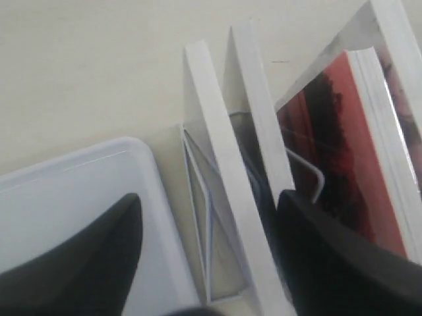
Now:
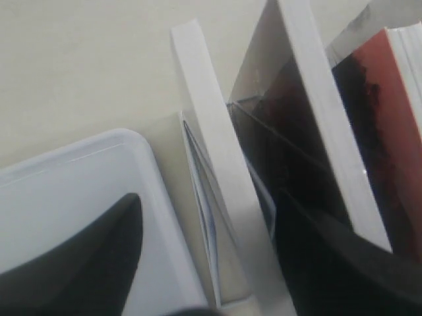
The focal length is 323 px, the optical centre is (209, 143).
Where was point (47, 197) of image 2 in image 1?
[55, 197]
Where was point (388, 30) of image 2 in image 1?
[347, 52]
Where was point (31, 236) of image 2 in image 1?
[39, 233]
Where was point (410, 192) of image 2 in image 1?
[366, 178]
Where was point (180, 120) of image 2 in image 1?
[180, 130]
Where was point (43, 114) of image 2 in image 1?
[55, 123]
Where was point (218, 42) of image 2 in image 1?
[215, 63]
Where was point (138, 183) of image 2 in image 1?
[139, 187]
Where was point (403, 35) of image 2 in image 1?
[359, 56]
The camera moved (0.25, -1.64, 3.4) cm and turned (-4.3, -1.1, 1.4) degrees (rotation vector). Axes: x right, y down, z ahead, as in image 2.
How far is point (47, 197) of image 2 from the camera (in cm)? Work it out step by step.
In image 1: (55, 197)
Lens distortion: small
Corrected for the turn = (55, 197) rotated by (4.3, 1.1, -1.4) degrees = (65, 176)
Disparity in y = 176 − 197 = -21 px
Pixels from centre = 176 − 143 = 33 px
Depth = (focal length × move down − pixels from centre × move ahead) / disparity = (323 × (-1.64) − 33 × 3.4) / (-21) = (-529.72 − 112.2) / (-21) = -641.92 / (-21) = 30.6 cm
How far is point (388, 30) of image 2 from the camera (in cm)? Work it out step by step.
In image 1: (347, 52)
Lens distortion: small
Corrected for the turn = (347, 52) rotated by (4.3, 1.1, -1.4) degrees = (355, 21)
Disparity in x = 355 − 388 = -33 px
Pixels from centre = 355 − 209 = 146 px
Depth = (focal length × move right − pixels from centre × move ahead) / disparity = (323 × 0.25 − 146 × 3.4) / (-33) = (80.75 − 496.4) / (-33) = -415.65 / (-33) = 12.6 cm
